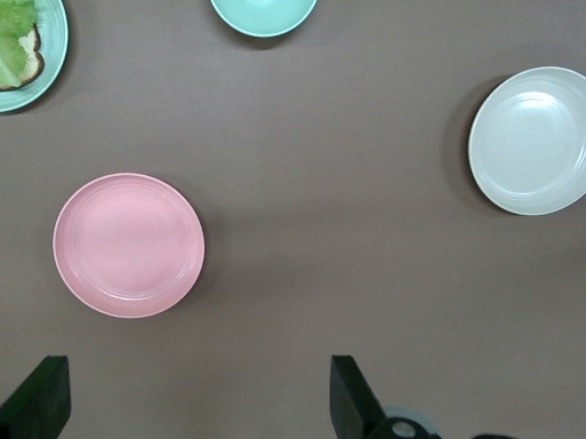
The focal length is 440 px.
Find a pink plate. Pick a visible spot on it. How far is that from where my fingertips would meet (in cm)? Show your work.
Where the fingertips would meet: at (200, 365), depth ≈ 16.4 cm
Pink plate: at (128, 244), depth ≈ 60.4 cm
Forward = object depth - fingertip depth = 60.4 - 16.4 = 44.0 cm
Right of the fingertips ≈ -12.6 cm
Down from the fingertips ≈ 0.0 cm
Distance = √(forward² + right² + down²) = √(44.0² + (-12.6)² + 0.0²) = 45.8 cm
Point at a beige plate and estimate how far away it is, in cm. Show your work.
Pixel: (531, 142)
Opposite edges: (528, 70), (528, 215)
Span in the image = 215 - 70 = 145 px
Real span ≈ 19.3 cm
Distance from the camera = focal length × real span / span in the image = 440 × 19.3 / 145 = 58.6 cm
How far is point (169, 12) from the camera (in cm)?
56.0
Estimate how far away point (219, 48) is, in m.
0.570
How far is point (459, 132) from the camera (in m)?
0.600
